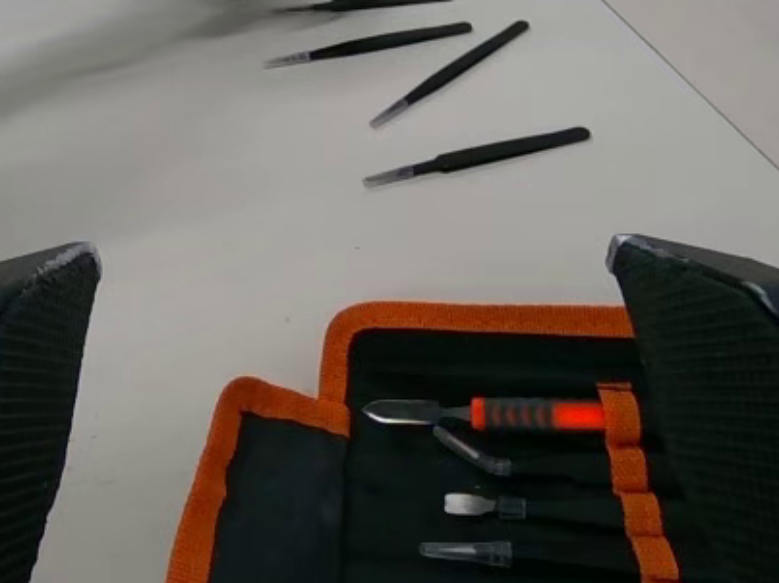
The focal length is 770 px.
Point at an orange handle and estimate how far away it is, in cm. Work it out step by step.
Location: (488, 412)
Endpoints: (470, 413), (603, 416)
Size in the image = √((603 − 470)² + (416 − 413)²) = 133 px
Physical size ≈ 4.0 cm
Distance = focal length × physical size / size in the image = 770 × 4.0 / 133 = 23.2 cm
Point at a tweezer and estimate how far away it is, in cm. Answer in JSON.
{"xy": [381, 43], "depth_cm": 41.8}
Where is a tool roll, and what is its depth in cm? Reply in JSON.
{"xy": [621, 580], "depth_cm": 20.9}
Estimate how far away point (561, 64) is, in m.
0.397
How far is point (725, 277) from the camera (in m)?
0.077
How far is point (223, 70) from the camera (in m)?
0.418
